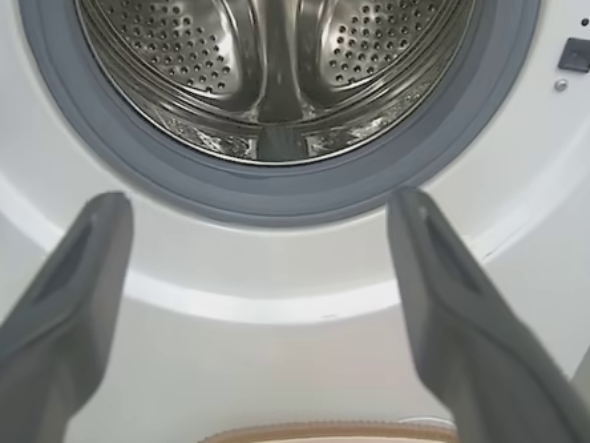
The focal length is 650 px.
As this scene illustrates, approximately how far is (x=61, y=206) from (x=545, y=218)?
1.121 ft

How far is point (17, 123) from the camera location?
426 millimetres

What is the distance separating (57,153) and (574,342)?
41.8cm

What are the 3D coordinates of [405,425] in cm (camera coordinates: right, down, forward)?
(9.0, 16.3, 57.4)

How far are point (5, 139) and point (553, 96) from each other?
0.37 metres

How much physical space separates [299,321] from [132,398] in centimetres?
15.7

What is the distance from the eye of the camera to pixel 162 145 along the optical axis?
0.47 m

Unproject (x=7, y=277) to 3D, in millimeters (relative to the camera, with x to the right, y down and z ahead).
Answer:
(-208, 41, 476)

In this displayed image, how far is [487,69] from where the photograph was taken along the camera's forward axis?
42.2cm

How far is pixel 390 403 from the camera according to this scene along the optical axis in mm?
569

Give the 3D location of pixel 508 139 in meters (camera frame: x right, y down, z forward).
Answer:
(0.147, -0.057, 0.455)

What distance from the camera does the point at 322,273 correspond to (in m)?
0.51

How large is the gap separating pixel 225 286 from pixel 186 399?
0.11 meters

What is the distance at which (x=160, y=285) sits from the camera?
50.5cm

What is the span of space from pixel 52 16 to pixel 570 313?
1.417 ft

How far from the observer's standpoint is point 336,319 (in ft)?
1.69

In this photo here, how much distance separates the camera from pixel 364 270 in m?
0.51

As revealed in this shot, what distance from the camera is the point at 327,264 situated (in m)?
0.51
